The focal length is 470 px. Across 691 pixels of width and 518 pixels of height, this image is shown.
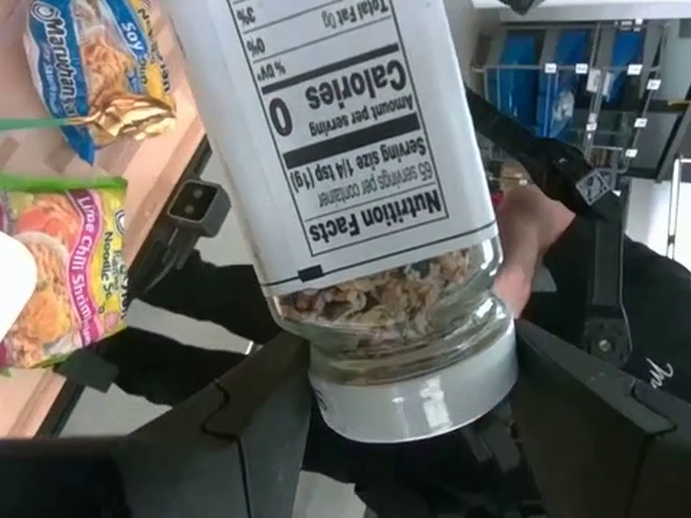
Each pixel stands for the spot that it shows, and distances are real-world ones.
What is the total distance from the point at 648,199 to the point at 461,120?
4.988 meters

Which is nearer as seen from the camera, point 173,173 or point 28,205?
point 28,205

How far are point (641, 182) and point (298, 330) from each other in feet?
16.628

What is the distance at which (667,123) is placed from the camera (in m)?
4.034

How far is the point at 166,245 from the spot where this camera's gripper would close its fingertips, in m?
0.392

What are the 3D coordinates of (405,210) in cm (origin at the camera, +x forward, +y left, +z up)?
(7.8, -1.0, 0.8)

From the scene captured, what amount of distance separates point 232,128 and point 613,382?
0.075 m

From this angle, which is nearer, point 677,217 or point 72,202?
point 72,202

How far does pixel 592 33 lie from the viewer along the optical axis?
400.1 centimetres

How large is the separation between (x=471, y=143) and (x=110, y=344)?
442 mm

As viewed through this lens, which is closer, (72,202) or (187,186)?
(72,202)

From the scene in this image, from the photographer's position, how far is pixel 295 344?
0.300 ft

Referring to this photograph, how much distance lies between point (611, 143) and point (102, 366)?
4.950 m

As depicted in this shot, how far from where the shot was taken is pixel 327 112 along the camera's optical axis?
0.250ft

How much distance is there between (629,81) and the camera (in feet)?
13.248

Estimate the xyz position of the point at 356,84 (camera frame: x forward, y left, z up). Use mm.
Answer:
(75, -2, 28)

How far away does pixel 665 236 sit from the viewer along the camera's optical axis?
13.167 ft

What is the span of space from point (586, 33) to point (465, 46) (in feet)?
3.483

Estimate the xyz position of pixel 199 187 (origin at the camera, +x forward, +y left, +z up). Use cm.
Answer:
(45.9, 14.1, 6.9)

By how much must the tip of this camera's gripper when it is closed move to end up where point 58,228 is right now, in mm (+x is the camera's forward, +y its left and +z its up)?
(219, 212, 41)

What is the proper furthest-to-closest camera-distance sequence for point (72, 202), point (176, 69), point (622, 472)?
1. point (176, 69)
2. point (72, 202)
3. point (622, 472)

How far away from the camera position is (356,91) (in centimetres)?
7.5

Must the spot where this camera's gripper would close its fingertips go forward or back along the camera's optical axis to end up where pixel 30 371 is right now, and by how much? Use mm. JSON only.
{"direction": "forward", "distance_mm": 262}

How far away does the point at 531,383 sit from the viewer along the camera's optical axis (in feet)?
0.289

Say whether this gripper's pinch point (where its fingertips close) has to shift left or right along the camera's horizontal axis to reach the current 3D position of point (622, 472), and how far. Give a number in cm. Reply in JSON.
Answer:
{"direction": "right", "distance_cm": 2.3}

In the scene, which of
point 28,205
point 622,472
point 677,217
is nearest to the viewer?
point 622,472

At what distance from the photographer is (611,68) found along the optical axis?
4050 millimetres
